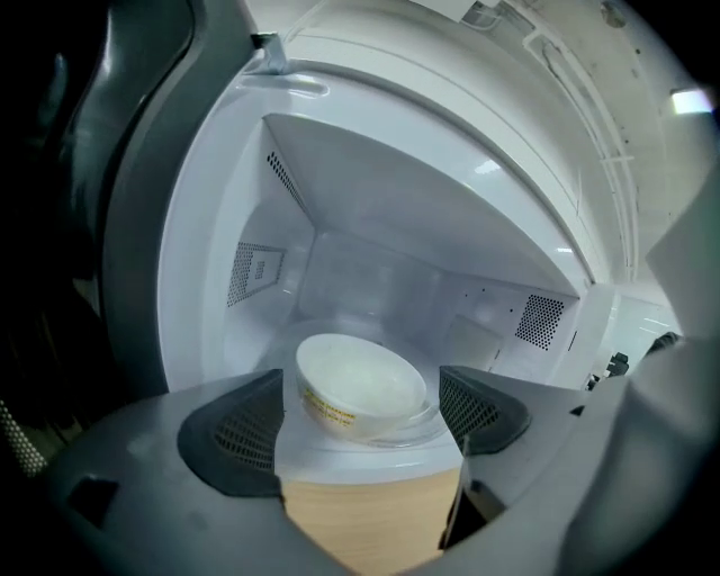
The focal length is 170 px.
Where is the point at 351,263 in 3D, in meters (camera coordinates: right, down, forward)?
(-0.019, -0.043, 0.309)

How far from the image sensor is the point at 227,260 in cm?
6.0

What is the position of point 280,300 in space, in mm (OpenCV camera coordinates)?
(-126, 22, 249)

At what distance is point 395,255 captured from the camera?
1.033ft

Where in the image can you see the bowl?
(362, 389)

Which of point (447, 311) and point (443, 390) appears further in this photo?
point (447, 311)

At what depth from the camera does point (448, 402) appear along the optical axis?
6.8cm

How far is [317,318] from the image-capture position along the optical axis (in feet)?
1.017

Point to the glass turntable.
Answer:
(428, 424)

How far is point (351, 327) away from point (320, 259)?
0.454 ft

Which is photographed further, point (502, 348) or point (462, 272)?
point (462, 272)

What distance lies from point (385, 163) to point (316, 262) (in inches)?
9.78

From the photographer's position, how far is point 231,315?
0.414 feet

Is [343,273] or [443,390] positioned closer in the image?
[443,390]

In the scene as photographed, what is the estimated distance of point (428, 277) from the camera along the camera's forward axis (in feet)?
1.086

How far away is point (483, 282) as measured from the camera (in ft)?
0.774

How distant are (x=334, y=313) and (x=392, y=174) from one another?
27.5 cm

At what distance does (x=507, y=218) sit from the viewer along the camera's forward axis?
0.230ft

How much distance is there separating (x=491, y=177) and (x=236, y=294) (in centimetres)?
19.4
